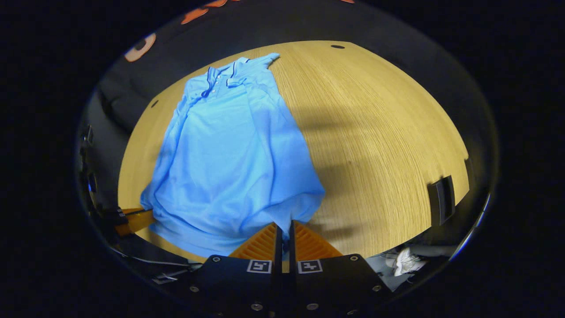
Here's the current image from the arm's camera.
Prompt: Of the point at (246, 137) and the point at (247, 250), which is a longer way from the camera?
A. the point at (247, 250)
B. the point at (246, 137)
Response: B

Prompt: If I drew a straight line from the point at (261, 98) to the point at (276, 225), how long would it be?
A. 9 centimeters
B. 14 centimeters
C. 31 centimeters
D. 21 centimeters
Response: D

Prompt: Measure the point at (246, 137) to the point at (256, 194), straight line.
A. 9 centimeters
B. 20 centimeters
Response: A

Prompt: For this image, determine the depth of the point at (257, 246).
A. 4 centimeters
B. 9 centimeters
Response: B

